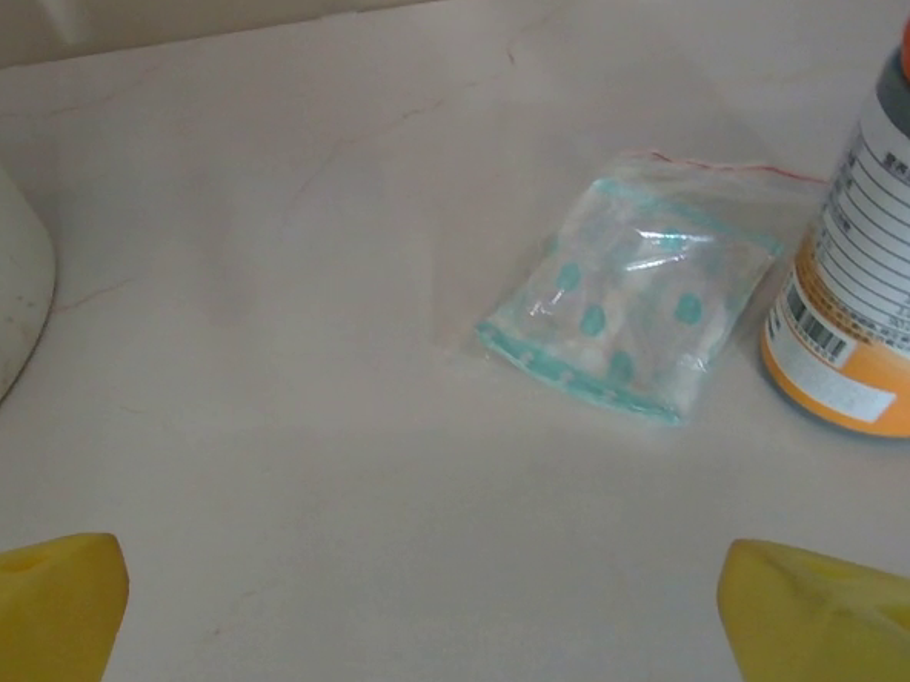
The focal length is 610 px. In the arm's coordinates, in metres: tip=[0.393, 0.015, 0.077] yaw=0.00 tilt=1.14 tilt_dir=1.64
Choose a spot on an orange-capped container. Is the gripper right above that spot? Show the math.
Orange-capped container: at (849, 291)
Going straight down, the gripper lands at: (461, 656)
Error right in the image ≈ 0.094 m
Error up in the image ≈ 0.062 m
Image right, in the arm's axes = (cos(yaw), sin(yaw)) = (cos(0.00), sin(0.00)) = (1.000, 0.000)
Image up, in the arm's axes = (-sin(yaw), cos(yaw)) = (0.000, 1.000)
Move = error right × image right + error up × image up = 0.094 × (1.000, 0.000) + 0.062 × (0.000, 1.000) = (0.094, 0.062) m
New position = tip + move = (0.393, 0.015) + (0.094, 0.062) = (0.487, 0.077) m
Length of the move = √(0.094² + 0.062²) = 0.113 m
Lined up (within 0.02 m)? 0.113 ≥ 0.02, so no
